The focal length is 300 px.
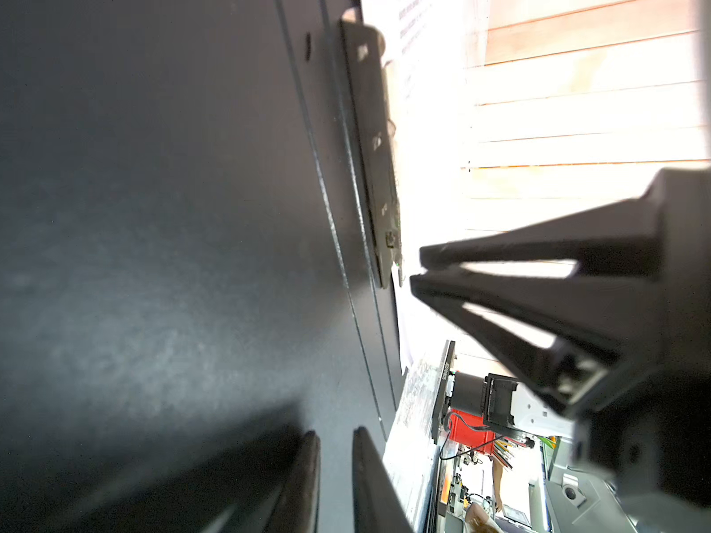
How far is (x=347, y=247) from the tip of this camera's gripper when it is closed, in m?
0.060

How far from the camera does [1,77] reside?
27 mm

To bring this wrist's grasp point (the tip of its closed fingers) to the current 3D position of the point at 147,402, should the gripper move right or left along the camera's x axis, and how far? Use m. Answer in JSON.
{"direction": "left", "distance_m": 0.025}

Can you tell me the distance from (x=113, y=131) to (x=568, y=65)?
77.9 cm

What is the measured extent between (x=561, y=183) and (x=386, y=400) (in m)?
0.688

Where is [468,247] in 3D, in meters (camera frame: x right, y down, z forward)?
(0.045, -0.007, 0.123)

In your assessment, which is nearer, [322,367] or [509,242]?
[322,367]

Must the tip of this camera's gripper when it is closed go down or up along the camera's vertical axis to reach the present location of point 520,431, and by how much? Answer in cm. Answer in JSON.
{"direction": "down", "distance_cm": 20.0}

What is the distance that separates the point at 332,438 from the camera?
4.34 inches

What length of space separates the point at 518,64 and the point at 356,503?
2.498ft

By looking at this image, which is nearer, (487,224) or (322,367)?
(322,367)

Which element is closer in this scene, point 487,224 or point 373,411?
point 373,411

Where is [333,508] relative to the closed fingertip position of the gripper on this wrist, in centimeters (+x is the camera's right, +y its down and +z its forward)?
(-0.2, 3.7, 2.4)

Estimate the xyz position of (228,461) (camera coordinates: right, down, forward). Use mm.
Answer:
(-27, 39, 61)

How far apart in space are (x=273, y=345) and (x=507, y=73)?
2.453ft

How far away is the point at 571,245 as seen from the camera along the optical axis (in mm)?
106

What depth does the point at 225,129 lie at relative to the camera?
0.052m

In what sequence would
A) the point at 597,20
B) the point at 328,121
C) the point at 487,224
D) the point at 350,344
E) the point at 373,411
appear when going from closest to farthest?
the point at 328,121
the point at 350,344
the point at 373,411
the point at 597,20
the point at 487,224

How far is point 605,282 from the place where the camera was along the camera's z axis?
94 mm

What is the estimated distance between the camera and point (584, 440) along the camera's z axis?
0.103 meters

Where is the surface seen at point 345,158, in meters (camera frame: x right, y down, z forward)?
(-0.004, -0.032, 0.095)

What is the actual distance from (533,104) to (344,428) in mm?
727

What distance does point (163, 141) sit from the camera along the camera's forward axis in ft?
0.138

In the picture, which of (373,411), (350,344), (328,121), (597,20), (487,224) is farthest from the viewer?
(487,224)

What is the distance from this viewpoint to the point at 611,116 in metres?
0.601

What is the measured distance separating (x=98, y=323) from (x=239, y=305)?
0.082 ft

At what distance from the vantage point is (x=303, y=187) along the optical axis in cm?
7.5
